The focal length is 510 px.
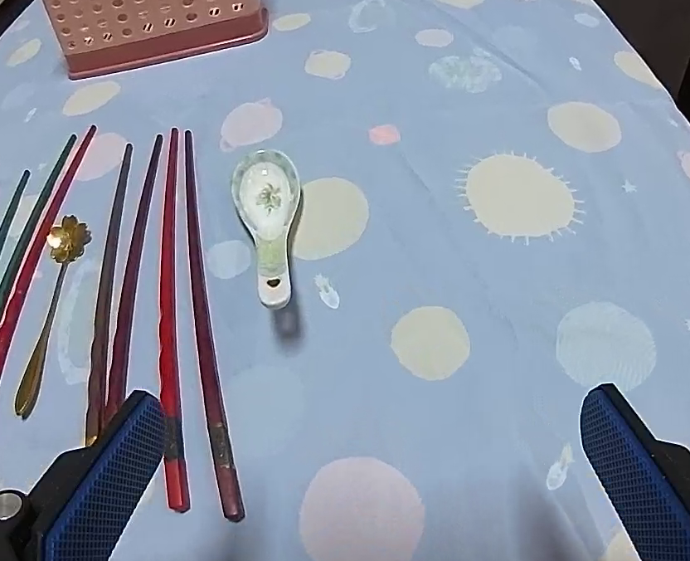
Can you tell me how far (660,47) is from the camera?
0.91 m

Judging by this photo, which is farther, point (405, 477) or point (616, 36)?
point (616, 36)

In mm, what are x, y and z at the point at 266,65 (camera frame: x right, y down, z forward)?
(-60, -158, 354)

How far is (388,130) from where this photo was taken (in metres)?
0.30

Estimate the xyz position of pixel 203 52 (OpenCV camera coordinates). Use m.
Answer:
(-0.117, -0.183, 0.379)

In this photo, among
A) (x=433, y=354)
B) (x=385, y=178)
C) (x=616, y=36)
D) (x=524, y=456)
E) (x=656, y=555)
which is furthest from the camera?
(x=616, y=36)

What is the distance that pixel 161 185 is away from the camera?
28.9 centimetres

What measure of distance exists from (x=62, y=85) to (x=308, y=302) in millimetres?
330

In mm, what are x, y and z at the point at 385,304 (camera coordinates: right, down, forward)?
(18, 11, 230)

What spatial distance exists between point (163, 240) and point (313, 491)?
152 millimetres

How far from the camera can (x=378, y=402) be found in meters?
0.20

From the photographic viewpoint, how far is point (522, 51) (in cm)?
34.8

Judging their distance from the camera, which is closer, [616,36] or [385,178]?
[385,178]

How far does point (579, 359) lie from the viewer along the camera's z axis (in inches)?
8.06

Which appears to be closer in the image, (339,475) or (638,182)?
(339,475)

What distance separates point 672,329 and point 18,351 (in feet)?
1.07

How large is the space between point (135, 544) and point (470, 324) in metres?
0.17

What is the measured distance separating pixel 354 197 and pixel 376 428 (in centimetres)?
12.5

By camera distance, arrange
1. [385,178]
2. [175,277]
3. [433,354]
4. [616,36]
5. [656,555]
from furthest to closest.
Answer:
1. [616,36]
2. [385,178]
3. [175,277]
4. [433,354]
5. [656,555]

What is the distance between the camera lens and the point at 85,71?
0.38m

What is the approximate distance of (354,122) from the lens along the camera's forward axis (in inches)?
12.04

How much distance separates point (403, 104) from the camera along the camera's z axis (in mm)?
313

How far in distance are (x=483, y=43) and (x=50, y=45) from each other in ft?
1.40
